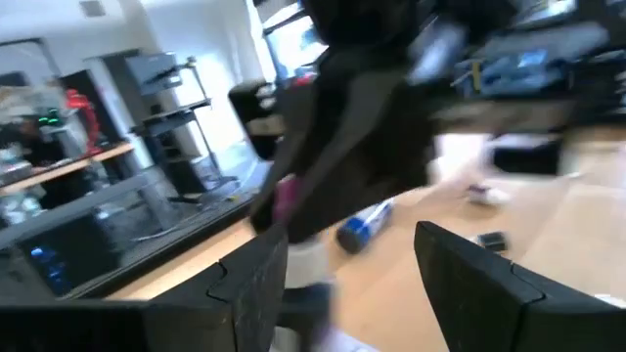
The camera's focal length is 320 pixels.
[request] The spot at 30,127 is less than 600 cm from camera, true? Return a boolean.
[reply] true
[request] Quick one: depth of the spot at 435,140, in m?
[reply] 0.143 m
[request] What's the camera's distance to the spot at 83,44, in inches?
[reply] 146.8 in
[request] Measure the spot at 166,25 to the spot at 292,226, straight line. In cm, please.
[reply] 502.7 cm
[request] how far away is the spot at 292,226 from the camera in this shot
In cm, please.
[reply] 11.6 cm
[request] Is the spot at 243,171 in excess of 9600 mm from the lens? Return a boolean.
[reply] false
